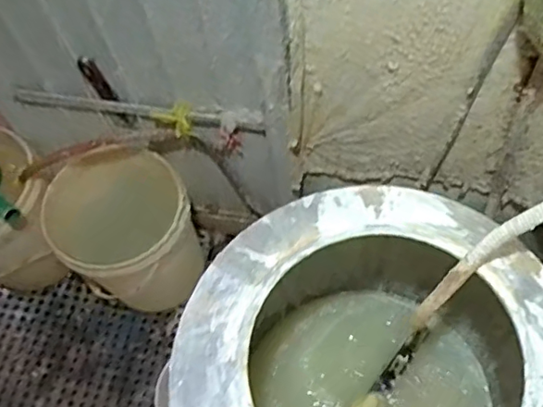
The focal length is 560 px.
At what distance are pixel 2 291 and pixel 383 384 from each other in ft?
4.31

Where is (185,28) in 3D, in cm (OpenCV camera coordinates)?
(-14.7, -30.6, 106.6)

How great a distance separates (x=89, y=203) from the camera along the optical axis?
145.1cm

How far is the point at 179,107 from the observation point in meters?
1.26

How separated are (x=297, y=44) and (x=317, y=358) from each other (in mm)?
531

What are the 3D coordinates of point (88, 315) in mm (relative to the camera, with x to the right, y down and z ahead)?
(-532, 336, 1687)

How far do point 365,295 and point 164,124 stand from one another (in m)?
0.62

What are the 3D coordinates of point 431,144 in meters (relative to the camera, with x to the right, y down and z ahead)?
(0.351, -0.126, 1.209)

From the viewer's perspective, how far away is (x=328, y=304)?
0.99 m

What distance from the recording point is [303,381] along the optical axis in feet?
3.04

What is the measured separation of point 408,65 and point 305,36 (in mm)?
196

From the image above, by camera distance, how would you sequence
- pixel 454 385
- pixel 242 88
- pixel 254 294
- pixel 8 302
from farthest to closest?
pixel 8 302 > pixel 242 88 > pixel 454 385 > pixel 254 294

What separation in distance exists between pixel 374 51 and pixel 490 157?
0.39 metres

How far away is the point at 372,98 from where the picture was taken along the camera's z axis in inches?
44.68

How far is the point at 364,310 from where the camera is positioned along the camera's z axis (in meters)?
0.97

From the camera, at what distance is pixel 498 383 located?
87.3 centimetres

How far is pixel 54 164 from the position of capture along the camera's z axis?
141.5cm

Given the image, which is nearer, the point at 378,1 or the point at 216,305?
the point at 216,305

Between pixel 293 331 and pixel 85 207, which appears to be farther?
pixel 85 207

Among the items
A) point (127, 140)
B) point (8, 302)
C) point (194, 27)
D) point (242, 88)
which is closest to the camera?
point (194, 27)

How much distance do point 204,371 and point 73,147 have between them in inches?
36.18

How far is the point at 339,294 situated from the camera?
1010mm

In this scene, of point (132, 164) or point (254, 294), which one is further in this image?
point (132, 164)
